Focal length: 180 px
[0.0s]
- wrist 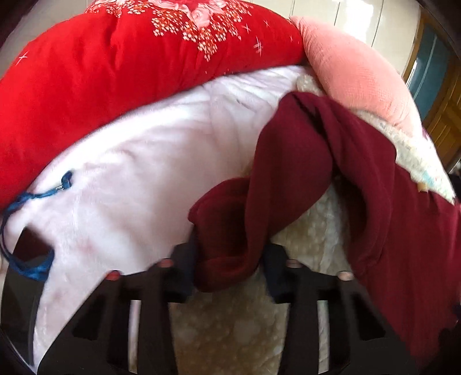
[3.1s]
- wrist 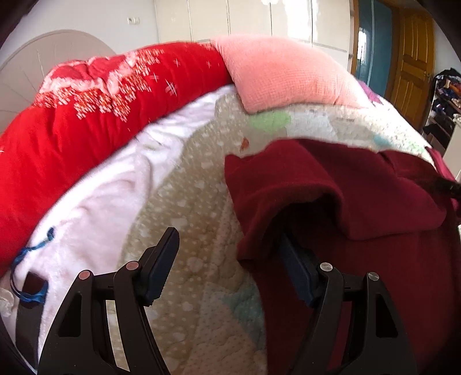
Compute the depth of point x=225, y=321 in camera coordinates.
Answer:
about 111 mm
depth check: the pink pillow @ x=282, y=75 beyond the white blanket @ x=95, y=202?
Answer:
yes
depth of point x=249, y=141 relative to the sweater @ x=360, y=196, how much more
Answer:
about 111 mm
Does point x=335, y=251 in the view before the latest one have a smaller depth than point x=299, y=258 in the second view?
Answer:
no
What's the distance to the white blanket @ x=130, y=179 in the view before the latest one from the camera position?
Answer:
about 150 mm
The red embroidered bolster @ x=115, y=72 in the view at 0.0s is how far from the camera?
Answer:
about 120 mm
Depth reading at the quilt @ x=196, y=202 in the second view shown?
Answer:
about 195 mm
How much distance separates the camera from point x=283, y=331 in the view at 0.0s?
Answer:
about 84 mm
